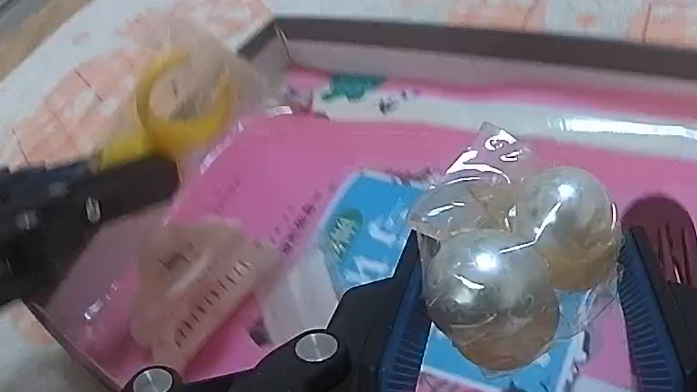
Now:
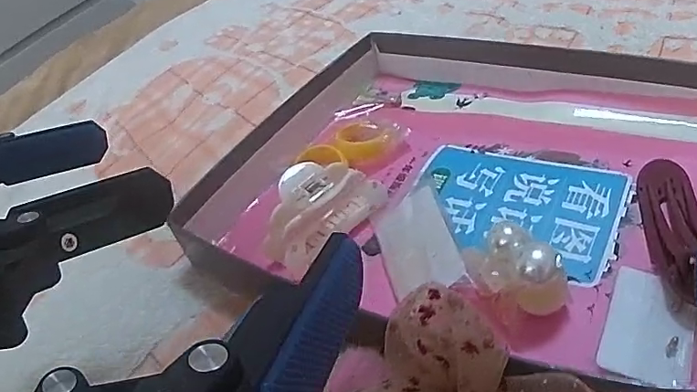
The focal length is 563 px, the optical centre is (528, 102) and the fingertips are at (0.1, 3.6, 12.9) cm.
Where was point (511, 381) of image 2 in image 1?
out of view
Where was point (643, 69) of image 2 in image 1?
[625, 58]
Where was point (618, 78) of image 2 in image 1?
[593, 67]
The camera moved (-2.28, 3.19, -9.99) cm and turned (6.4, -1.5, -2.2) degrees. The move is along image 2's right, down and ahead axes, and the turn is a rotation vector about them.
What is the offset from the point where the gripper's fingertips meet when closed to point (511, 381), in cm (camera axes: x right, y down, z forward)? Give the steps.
Same point in image 1: out of view, so can't triangulate
Estimated depth ≈ 17.6 cm
Right of the camera ≈ -0.6 cm
Down from the camera ≈ 9.6 cm
Offset = (right, down, depth) - fingertips = (-0.6, 9.6, 17.6) - (0.1, 3.6, 12.9) = (-0.7, 6.0, 4.7) cm
If I closed now, would that point be between the fingertips? no
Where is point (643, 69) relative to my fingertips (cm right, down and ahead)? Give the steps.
Same point in image 1: (625, 58)
Lens distortion: small
Corrected for the turn = (625, 58) rotated by (-6.4, 1.5, 2.2) degrees = (640, 125)
Disparity in y = 125 - 69 = 56 px
Pixels from centre = 125 - 102 = 23 px
Depth = (focal length × move down - pixels from centre × move ahead) / disparity = (563 × 3.19 - 23 × (-9.99)) / 56 = (1795.97 - (-229.77)) / 56 = 2025.74 / 56 = 36.2 cm
Right of the camera ≈ 7.6 cm
Down from the camera ≈ -2.2 cm
Offset = (right, down, depth) - fingertips = (7.6, -2.2, 36.2) - (0.1, 3.6, 12.9) = (7.5, -5.8, 23.3) cm
If I closed now, would that point be between the fingertips? no
